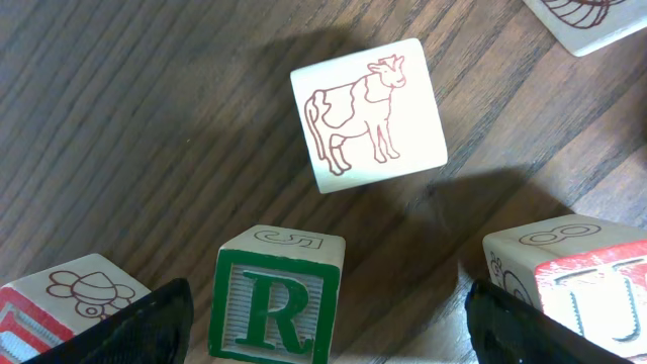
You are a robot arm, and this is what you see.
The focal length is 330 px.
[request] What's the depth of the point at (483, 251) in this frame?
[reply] 4.0in
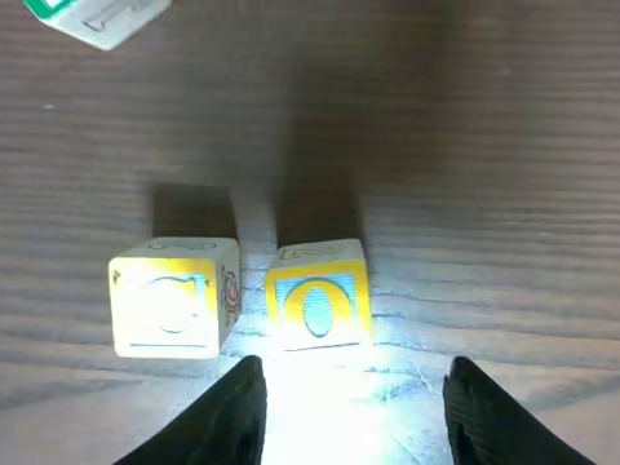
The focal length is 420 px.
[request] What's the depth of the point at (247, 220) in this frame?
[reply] 5.8in
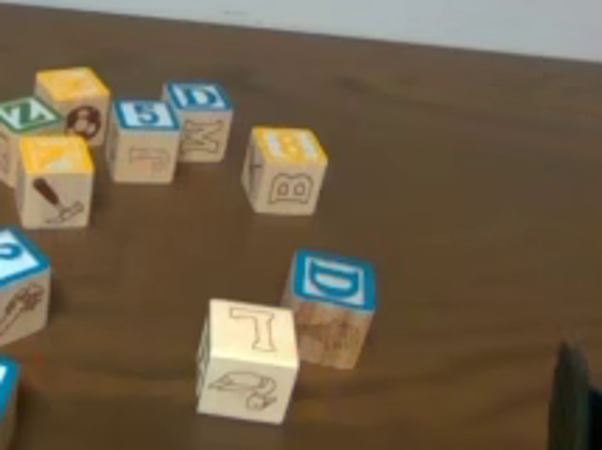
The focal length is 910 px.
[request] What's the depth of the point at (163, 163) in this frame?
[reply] 17.2in
